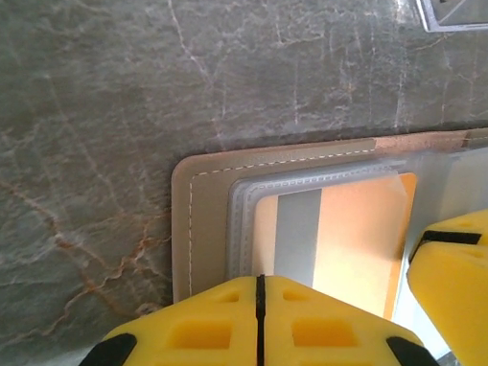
The beige fold-open wallet @ (202,212): left or right of the hand?

Left

Lateral offset, tool tip to the orange credit card @ (356,231) in mm?

Right: 28 mm

How far does the arm still need to advance before the fingertips are even with the orange credit card @ (356,231) in mm?

22 mm

What's the depth of the beige fold-open wallet @ (202,212) in this frame in mm?

87 mm

Tell me whether the orange credit card @ (356,231) is above or below the gripper axis in the wrist view, and how far. Use mm.

Up: 3 mm

